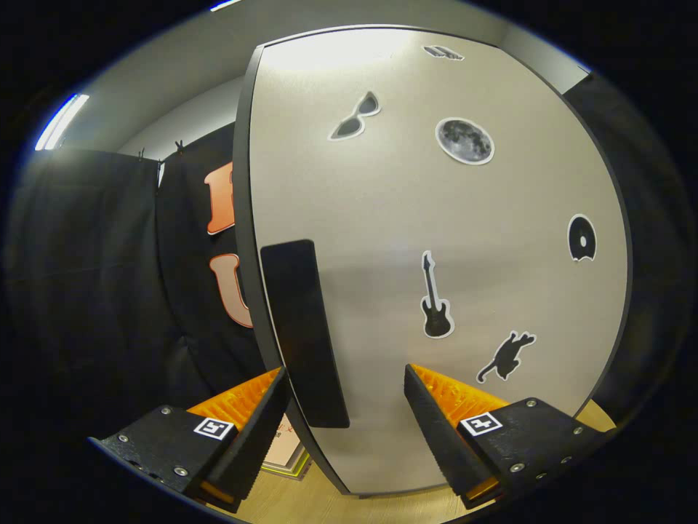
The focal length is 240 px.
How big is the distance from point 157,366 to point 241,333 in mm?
398

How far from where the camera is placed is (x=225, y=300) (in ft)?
2.36

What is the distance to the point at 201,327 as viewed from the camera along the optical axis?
2.405 feet

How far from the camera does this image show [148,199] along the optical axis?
0.74 m

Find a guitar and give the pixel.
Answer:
[431,302]

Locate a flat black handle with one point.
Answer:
[303, 331]

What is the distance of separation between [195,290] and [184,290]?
66 mm

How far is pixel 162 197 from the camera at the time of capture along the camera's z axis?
78.1cm

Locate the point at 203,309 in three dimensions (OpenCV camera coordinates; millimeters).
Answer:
(-525, 193, 733)

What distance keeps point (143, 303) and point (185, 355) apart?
284mm

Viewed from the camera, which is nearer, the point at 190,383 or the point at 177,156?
the point at 190,383

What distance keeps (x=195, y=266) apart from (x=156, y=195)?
496 millimetres

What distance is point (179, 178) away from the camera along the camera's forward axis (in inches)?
30.30

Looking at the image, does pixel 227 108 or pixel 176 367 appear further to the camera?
pixel 227 108

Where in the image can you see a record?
(582, 238)

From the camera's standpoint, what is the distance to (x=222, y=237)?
0.72m

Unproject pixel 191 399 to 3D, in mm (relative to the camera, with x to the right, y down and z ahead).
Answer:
(-617, 611, 622)

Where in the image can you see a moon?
[464,140]

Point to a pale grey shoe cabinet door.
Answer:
(396, 240)

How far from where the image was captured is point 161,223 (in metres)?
0.77

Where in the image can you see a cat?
[507, 356]

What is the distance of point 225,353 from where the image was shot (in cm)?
72.6
